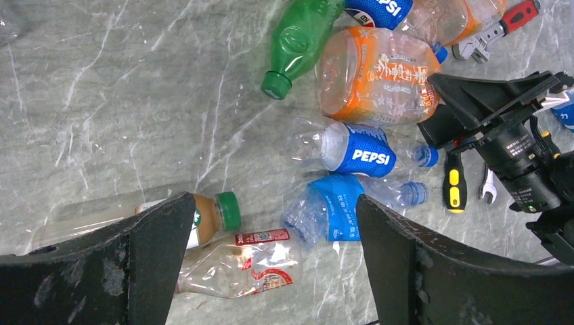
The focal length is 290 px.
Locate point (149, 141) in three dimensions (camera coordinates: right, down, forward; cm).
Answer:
(-14.4, -2.4, 30.6)

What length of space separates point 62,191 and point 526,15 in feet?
2.440

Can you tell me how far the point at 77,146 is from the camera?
0.928ft

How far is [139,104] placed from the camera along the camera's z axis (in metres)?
0.304

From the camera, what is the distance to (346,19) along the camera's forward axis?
0.398m

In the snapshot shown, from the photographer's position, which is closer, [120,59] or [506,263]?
[506,263]

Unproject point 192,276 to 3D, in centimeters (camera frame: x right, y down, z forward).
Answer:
(-9.0, 10.8, 27.9)

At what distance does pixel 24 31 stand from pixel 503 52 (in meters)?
0.676

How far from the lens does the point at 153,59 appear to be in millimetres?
311

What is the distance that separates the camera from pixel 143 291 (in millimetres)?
97

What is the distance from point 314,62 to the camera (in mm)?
332

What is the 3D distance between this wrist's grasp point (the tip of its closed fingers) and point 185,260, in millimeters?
176

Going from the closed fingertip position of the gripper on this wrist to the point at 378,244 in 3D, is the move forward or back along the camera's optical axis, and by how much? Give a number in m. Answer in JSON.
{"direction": "back", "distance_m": 0.037}

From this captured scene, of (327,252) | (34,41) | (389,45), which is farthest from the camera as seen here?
(327,252)

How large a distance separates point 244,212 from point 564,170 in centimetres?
34.5

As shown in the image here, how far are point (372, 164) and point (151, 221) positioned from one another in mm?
287

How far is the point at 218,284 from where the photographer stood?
28.3 centimetres

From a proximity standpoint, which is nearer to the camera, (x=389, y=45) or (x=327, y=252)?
(x=389, y=45)

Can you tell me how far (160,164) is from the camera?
12.15 inches

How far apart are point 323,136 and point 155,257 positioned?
0.271m

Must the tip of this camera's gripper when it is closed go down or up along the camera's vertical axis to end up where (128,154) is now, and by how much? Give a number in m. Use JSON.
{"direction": "up", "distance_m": 0.028}

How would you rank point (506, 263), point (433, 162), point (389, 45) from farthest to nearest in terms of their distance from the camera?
point (433, 162) > point (389, 45) > point (506, 263)

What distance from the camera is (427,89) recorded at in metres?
0.358

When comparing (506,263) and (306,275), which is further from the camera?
(306,275)

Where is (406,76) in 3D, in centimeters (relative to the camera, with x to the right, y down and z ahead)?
(14.3, -10.5, 34.6)

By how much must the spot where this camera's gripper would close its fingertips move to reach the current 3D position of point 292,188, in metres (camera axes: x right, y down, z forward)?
(0.014, 0.012, 0.210)

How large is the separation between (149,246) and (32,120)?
0.871 ft
